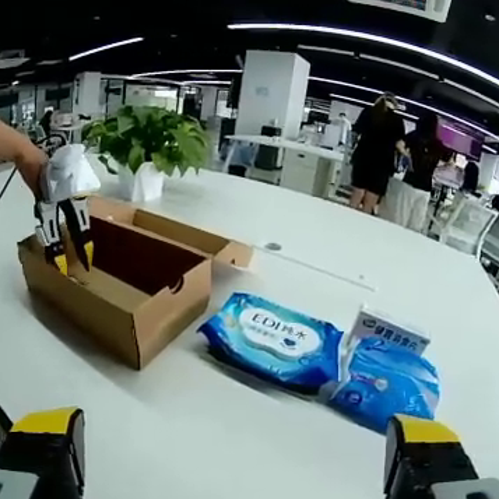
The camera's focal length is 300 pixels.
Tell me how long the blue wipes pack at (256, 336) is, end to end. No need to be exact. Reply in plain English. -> The estimate for the length of the blue wipes pack at (256, 336) is 17 cm.
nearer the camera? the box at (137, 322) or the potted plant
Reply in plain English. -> When the box at (137, 322) and the potted plant are compared by distance to the camera, the closer is the box.
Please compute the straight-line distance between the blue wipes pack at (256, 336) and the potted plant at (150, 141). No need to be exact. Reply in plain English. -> The potted plant at (150, 141) lies at a distance from the blue wipes pack at (256, 336) of about 64 cm.
